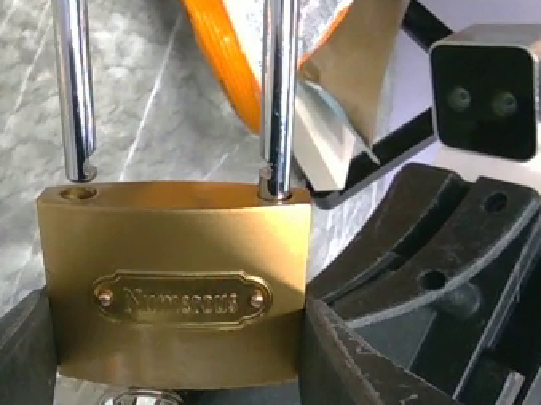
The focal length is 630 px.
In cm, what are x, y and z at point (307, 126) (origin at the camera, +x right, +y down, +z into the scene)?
(2.4, -5.1, 42.9)

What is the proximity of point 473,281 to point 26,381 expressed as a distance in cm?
13.5

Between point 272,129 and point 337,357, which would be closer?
point 337,357

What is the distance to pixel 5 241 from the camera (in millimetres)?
248

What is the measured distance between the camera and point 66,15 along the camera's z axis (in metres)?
0.12

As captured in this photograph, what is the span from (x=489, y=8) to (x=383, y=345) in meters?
0.58

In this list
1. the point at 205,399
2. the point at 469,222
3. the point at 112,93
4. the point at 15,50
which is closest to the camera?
the point at 205,399

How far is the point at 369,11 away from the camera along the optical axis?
1.360 ft

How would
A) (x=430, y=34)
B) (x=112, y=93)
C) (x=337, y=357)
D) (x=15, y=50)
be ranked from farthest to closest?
(x=430, y=34)
(x=112, y=93)
(x=15, y=50)
(x=337, y=357)

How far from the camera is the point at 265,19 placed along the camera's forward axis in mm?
124

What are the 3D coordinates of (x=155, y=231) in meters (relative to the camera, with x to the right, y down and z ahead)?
(-0.023, 0.006, 0.125)

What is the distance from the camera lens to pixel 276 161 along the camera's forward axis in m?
0.13

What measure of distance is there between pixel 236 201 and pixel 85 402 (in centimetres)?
7.2

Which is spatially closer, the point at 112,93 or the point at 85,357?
the point at 85,357

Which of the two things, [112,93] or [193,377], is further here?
[112,93]

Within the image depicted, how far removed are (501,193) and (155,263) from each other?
118 millimetres

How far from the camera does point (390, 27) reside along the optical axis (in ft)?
1.42

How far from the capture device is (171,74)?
34.0cm

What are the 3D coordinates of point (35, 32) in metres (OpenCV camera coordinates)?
(-0.097, -0.070, 0.254)

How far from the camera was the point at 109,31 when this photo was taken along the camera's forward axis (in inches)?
11.55

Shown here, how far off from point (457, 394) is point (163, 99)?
0.22 m

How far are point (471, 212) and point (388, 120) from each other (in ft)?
1.17

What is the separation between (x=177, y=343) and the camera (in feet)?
0.44
